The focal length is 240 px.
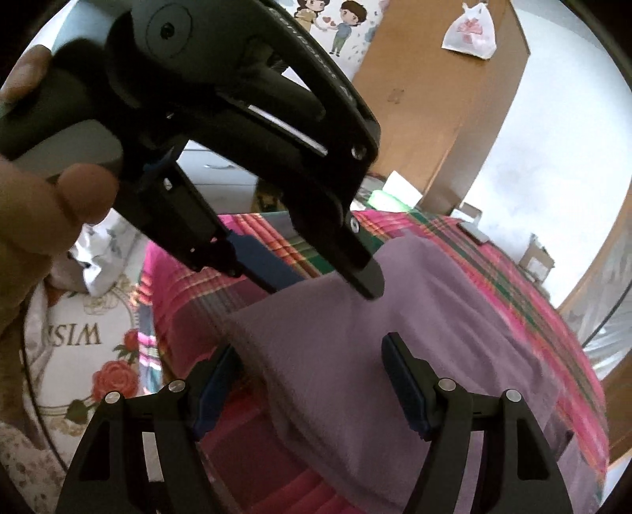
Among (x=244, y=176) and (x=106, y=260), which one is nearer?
(x=106, y=260)

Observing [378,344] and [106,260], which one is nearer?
[378,344]

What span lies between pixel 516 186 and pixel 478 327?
1516mm

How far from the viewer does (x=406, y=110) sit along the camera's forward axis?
3.271ft

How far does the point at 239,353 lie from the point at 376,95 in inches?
59.43

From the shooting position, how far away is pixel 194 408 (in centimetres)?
6.1

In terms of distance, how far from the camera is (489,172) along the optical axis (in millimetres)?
1170

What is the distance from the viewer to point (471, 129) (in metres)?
0.87

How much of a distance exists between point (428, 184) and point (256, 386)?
1176 millimetres

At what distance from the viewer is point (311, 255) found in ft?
0.67

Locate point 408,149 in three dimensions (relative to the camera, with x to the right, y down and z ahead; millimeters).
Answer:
(470, -619, 1054)

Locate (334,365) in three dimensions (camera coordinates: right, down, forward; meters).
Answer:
(0.008, 0.040, 0.100)

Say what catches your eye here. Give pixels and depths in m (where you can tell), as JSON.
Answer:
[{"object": "wardrobe", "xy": [431, 99], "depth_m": 0.870}, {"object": "floral mat", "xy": [79, 340]}]

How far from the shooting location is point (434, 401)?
6.5 cm

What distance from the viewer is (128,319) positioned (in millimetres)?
371

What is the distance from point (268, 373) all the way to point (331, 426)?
0.108 feet

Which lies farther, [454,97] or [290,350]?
[454,97]

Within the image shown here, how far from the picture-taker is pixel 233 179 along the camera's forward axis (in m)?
0.88
